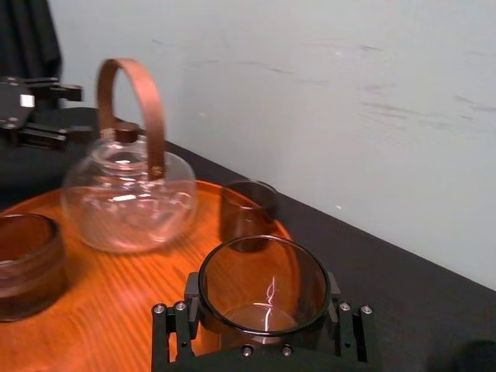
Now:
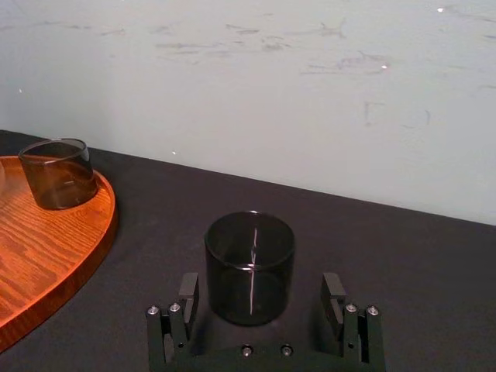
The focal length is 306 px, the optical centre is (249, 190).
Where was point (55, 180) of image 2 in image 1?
[246, 224]
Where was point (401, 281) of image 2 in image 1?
out of view
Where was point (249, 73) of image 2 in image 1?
[468, 152]
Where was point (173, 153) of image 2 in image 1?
[338, 207]
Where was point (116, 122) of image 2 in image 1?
[286, 162]
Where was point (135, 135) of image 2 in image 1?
[302, 179]
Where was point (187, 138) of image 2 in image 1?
[362, 198]
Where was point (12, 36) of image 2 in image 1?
[213, 69]
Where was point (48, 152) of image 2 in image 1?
[243, 190]
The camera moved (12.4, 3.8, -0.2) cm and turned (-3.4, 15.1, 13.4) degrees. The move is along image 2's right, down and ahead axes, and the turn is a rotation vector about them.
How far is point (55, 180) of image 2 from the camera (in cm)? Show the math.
Same point in image 1: (246, 224)
Lens distortion: small
Corrected for the turn = (246, 224) rotated by (3.4, -15.1, -13.4) degrees = (170, 216)
Shift in x = 170 - 55 = 115 px
Pixels from centre = 170 - 249 = -79 px
Depth = (focal length × move right - pixels from centre × move ahead) / shift = (306 × 12.4 - (-79) × (-0.2)) / 115 = (3794.4 - 15.8) / 115 = 3778.6 / 115 = 32.9 cm
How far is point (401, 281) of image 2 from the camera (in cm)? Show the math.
Same point in image 1: out of view, so can't triangulate
Estimated depth ≈ 26.3 cm
